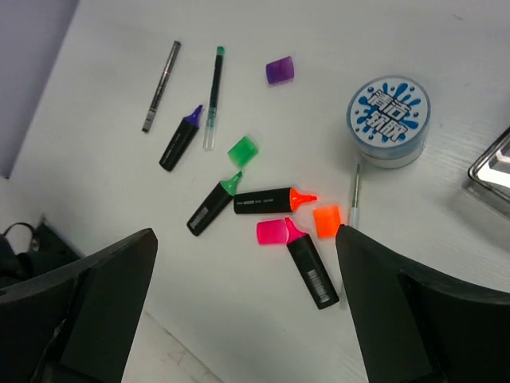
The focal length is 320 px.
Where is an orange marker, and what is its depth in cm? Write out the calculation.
Position in the image: (267, 199)
Edges: (275, 189), (275, 213)
Size in pixels = 213 − 189 = 24 px
Real size ≈ 2.6 cm
Depth = focal length × real size ÷ size in pixels = 320 × 2.6 ÷ 24 = 34.7 cm
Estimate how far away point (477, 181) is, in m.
0.272
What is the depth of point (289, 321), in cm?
33.1
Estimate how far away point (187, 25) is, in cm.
45.6
